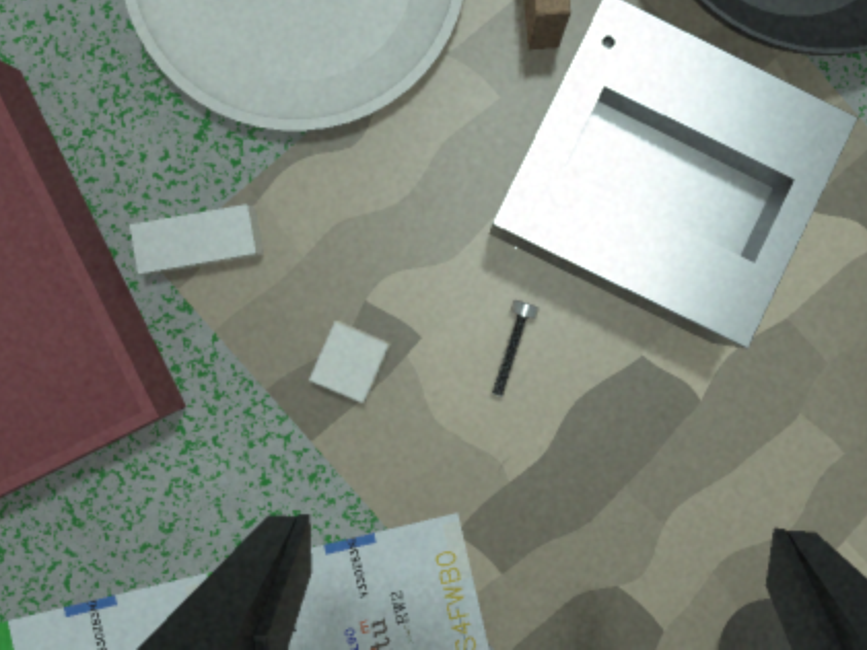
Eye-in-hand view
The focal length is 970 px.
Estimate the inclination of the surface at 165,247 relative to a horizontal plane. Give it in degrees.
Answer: 0
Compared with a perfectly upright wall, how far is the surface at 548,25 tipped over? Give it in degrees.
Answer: 0
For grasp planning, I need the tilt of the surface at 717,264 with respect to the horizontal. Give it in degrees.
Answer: 0
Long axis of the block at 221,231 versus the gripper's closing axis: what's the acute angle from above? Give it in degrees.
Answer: 12
